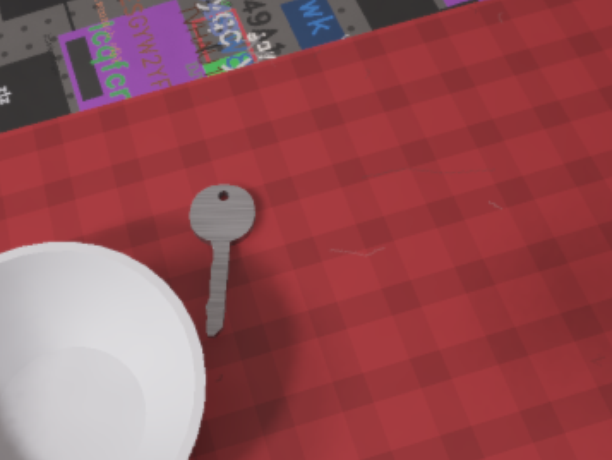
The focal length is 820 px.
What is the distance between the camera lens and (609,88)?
1.023ft

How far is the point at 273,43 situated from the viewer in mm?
327

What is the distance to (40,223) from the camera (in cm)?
28.9

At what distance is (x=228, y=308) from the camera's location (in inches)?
10.72

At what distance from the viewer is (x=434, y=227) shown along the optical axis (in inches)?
11.24

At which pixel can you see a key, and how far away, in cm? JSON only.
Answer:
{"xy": [222, 234], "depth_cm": 28.1}

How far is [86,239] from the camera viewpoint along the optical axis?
11.23 inches

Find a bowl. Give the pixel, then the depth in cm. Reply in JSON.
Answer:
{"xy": [40, 405], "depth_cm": 25.3}

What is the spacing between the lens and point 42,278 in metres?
0.252
